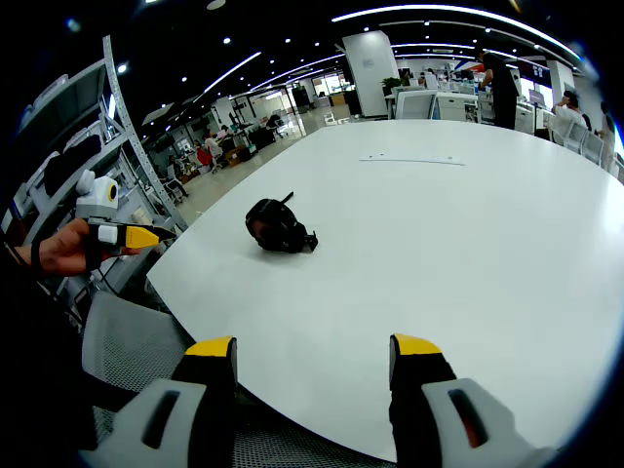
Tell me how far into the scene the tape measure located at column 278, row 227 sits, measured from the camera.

~30.4cm

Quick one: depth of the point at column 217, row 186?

~339.3cm

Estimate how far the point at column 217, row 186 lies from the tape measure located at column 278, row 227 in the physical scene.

~367.5cm

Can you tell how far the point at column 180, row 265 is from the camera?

~42.5cm

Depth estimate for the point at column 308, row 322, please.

~23.3cm

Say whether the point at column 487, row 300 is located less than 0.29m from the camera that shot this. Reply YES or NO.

YES

